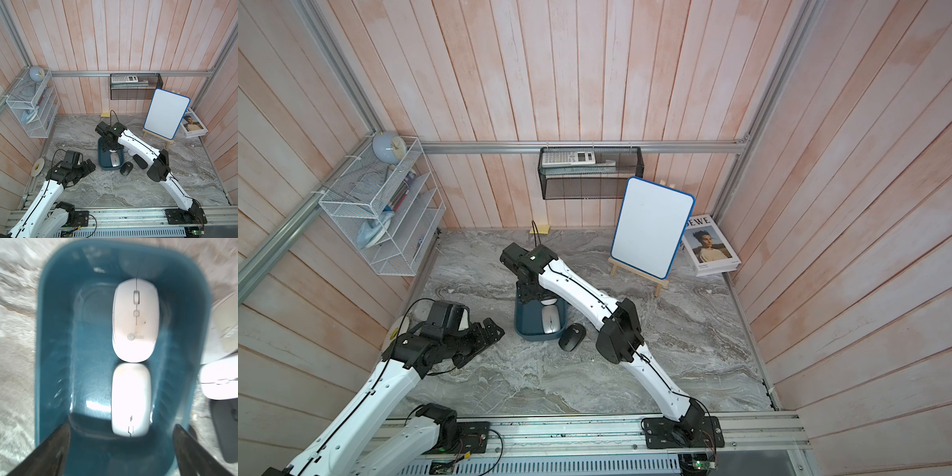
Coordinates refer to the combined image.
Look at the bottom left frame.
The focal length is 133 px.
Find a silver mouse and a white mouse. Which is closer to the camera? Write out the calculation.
Silver mouse: pixel (130, 398), depth ≈ 18.6 cm
White mouse: pixel (136, 320), depth ≈ 16.0 cm
Depths: 16.0 < 18.6
Answer: white mouse
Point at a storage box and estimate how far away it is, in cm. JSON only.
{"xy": [49, 341], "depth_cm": 14.8}
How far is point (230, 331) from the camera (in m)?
0.16
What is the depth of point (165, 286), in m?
0.16
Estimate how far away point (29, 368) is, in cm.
20.7
